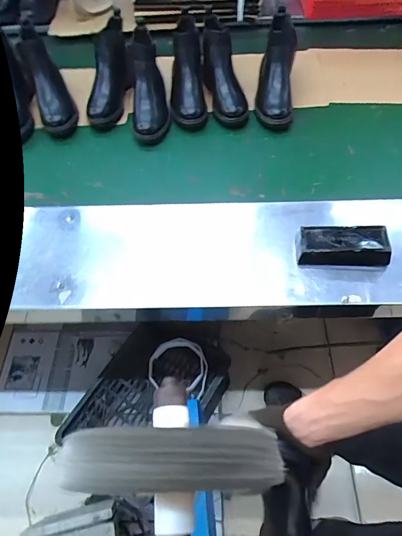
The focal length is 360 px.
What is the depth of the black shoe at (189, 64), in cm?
91.8
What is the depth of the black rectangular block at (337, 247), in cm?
65.8
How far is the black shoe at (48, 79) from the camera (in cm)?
88.9
